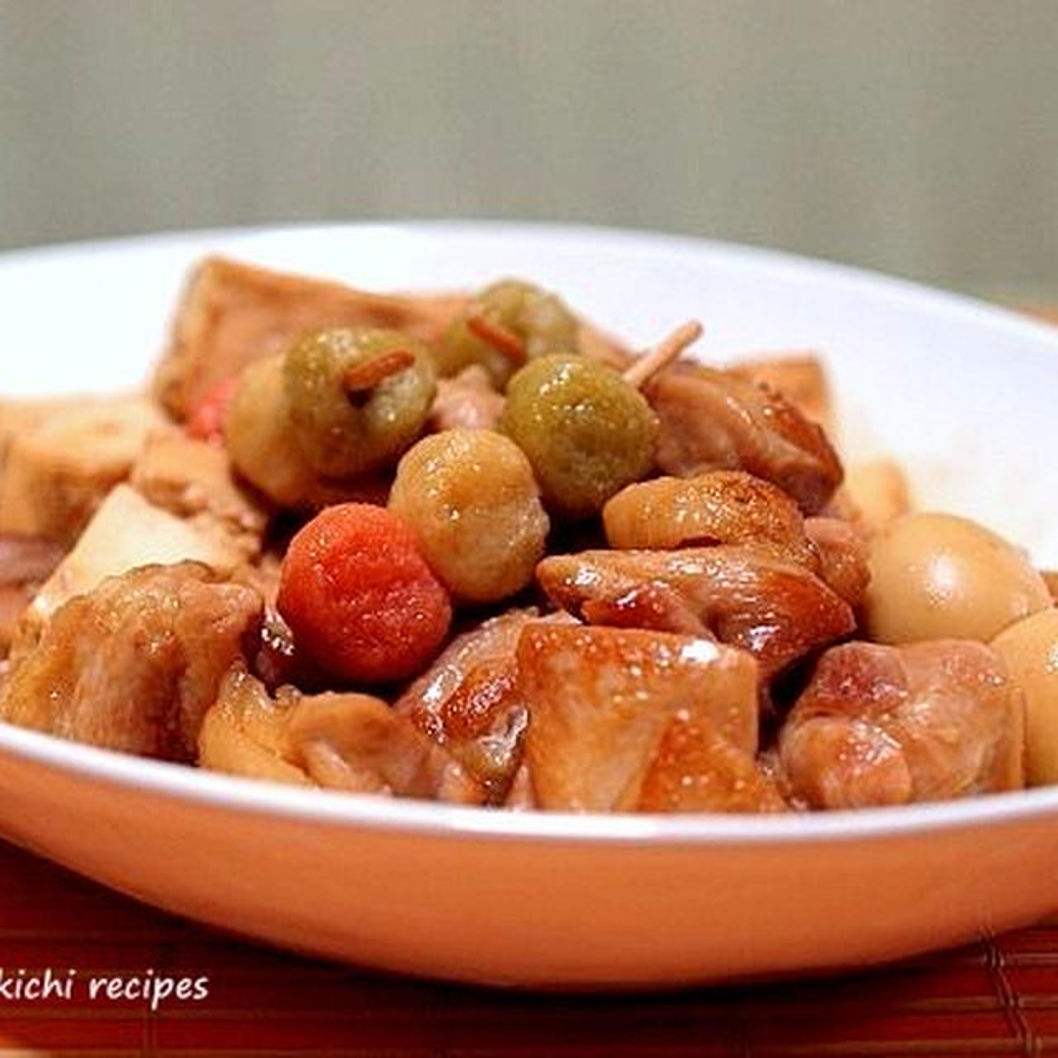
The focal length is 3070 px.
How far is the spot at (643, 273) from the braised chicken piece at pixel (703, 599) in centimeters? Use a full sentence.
The Euclidean distance from the spot at (643, 273) to the braised chicken piece at pixel (703, 599) measures 23.7cm.

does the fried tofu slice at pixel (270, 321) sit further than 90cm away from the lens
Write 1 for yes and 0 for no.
0

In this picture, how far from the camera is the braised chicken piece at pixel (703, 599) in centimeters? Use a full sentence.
From the lens, the braised chicken piece at pixel (703, 599) is about 46.8cm away.

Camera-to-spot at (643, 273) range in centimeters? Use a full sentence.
The distance from the camera to the spot at (643, 273) is 69.5cm.

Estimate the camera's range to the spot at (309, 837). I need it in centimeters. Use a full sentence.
The camera is separated from the spot at (309, 837) by 41.2cm.

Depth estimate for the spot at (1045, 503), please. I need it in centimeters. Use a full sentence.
From the viewpoint of this photo, the spot at (1045, 503) is 61.0cm away.

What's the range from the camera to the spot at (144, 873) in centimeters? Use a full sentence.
The spot at (144, 873) sits 44.1cm from the camera.

